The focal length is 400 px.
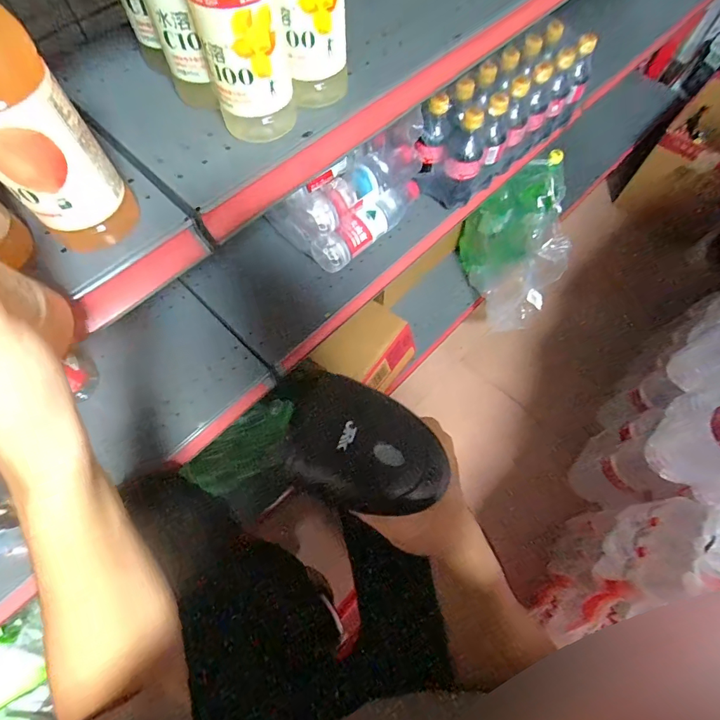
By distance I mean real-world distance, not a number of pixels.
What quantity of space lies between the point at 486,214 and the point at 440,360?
45.5cm

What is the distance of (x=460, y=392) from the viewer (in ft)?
4.266

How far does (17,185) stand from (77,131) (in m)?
0.049

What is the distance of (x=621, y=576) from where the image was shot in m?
0.704

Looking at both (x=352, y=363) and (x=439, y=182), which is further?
(x=352, y=363)

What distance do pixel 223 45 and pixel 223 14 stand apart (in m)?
0.019

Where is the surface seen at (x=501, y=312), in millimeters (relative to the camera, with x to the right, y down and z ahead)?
(398, -133, 1134)

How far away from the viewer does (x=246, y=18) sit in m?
0.275

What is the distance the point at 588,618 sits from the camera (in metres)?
0.739

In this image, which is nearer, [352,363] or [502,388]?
[352,363]

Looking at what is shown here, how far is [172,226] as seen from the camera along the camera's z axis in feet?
1.064

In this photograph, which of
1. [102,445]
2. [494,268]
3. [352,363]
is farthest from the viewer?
[494,268]

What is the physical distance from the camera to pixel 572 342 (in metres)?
1.162

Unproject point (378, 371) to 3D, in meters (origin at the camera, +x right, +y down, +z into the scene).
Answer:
(0.040, 0.025, 0.858)

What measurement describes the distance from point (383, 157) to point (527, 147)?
1.178 feet

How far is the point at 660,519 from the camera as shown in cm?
71.8

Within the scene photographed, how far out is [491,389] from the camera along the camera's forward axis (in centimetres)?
126.9

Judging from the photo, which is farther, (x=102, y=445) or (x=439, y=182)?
(x=439, y=182)

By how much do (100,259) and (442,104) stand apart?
0.557m

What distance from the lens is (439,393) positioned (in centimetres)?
131.0

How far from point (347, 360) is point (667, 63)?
1.885 metres

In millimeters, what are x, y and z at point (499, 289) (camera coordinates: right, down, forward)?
(372, -189, 1080)

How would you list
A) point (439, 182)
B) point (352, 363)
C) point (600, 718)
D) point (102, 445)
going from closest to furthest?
point (600, 718), point (102, 445), point (439, 182), point (352, 363)
